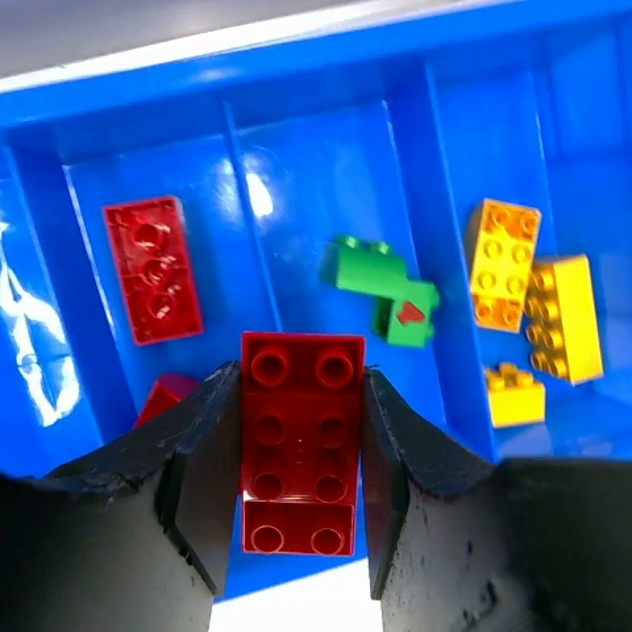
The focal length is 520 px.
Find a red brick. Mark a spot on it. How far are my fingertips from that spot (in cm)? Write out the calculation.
Where the fingertips would meet: at (301, 378), depth ≈ 14.9 cm
Red brick: at (300, 454), depth ≈ 13.3 cm
Ahead = object depth - fingertip depth = 13.3 - 14.9 = -1.6 cm
Right of the fingertips ≈ 0.0 cm
Down from the fingertips ≈ 1.8 cm
Total distance = sqrt(ahead^2 + right^2 + down^2) = sqrt((-1.6)^2 + 0.0^2 + 1.8^2) = 2.4 cm
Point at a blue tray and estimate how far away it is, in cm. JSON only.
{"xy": [295, 171], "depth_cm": 25.9}
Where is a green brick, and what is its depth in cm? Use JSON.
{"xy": [382, 289], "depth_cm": 22.8}
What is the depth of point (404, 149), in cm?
25.4
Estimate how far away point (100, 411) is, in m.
0.220
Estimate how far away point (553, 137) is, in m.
0.267
